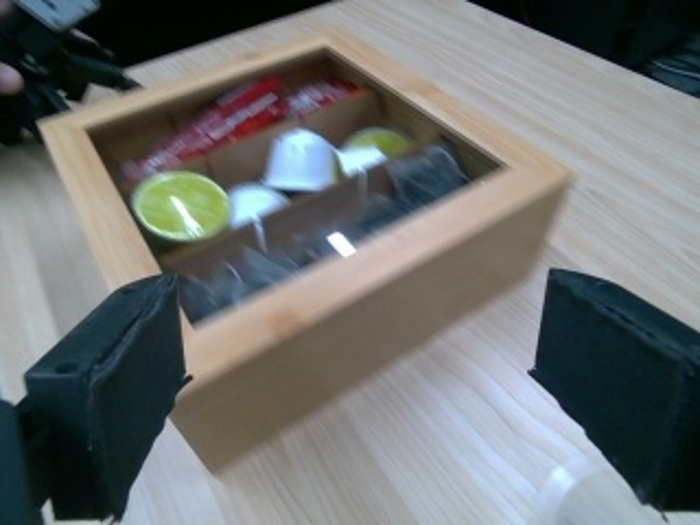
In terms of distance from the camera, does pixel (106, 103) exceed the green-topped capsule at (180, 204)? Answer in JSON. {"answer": true}
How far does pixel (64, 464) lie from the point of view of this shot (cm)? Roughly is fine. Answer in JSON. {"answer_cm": 6}
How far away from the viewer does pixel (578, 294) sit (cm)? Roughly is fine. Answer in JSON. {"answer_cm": 9}
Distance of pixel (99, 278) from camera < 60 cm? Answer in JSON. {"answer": true}
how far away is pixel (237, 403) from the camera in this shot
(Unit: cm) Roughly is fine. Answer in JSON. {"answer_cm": 20}
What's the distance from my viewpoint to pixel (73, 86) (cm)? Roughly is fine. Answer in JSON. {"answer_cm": 40}
